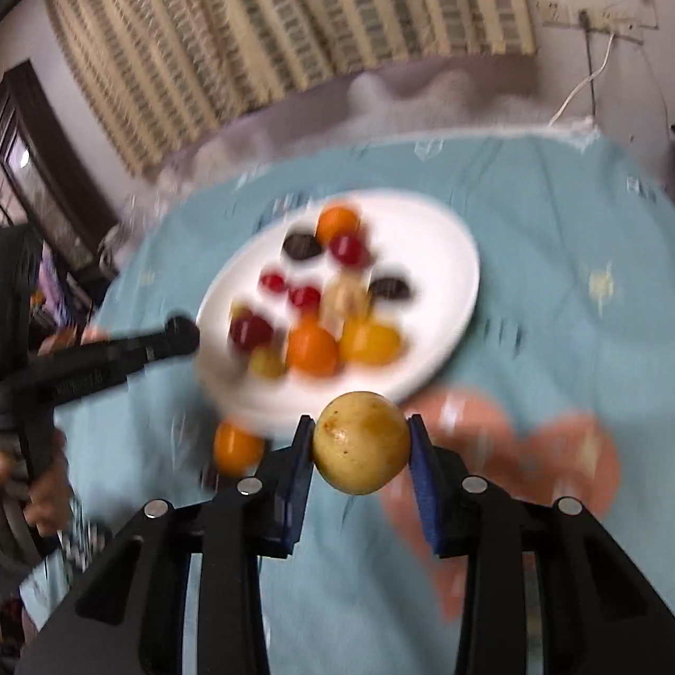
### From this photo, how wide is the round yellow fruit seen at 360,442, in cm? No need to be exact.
Approximately 3cm.

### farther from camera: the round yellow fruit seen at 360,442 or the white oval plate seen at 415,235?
The farther one is the white oval plate.

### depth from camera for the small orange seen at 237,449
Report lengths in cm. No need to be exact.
The depth is 20cm.

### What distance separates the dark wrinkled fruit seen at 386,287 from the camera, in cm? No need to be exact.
Around 24cm.

